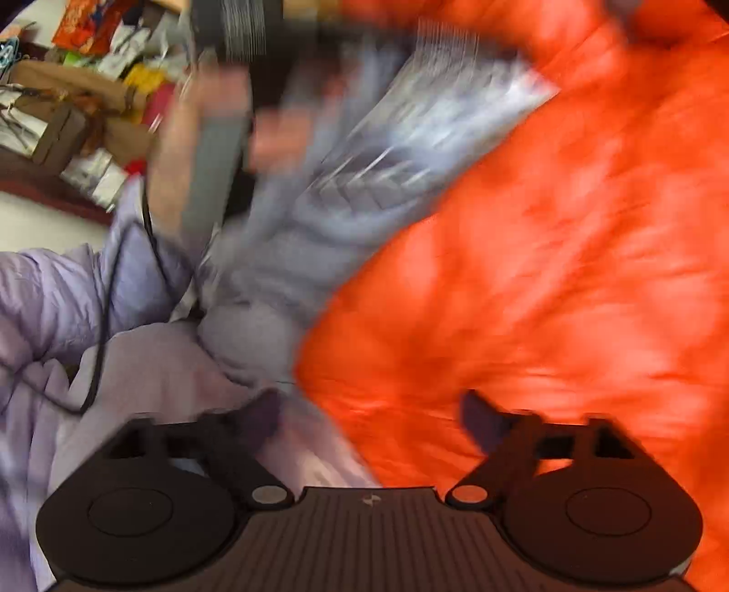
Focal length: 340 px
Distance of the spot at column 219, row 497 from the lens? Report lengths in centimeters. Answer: About 5.3 cm.
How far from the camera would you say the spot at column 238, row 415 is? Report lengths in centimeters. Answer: The camera is 9.4 cm from the spot at column 238, row 415.
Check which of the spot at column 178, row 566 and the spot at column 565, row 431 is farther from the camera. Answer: It's the spot at column 565, row 431.
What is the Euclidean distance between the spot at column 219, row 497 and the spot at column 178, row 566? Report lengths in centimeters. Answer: My estimate is 1.8 cm.
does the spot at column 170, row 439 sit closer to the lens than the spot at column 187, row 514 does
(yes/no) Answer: No.
